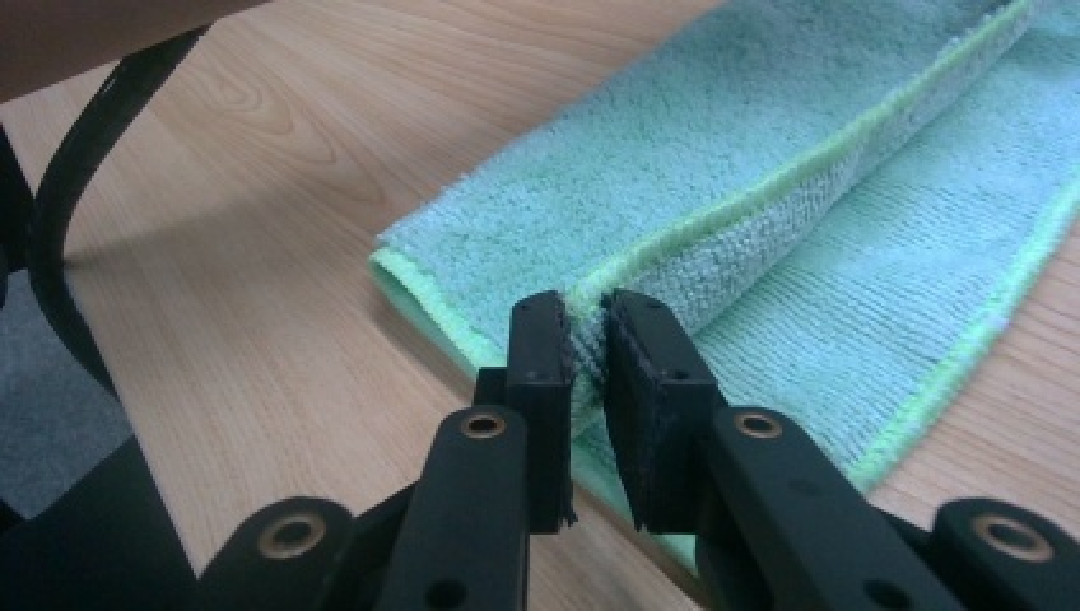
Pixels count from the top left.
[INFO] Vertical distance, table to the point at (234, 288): 0.0 centimetres.
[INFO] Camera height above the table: 11.7 centimetres.
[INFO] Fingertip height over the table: 2.6 centimetres.
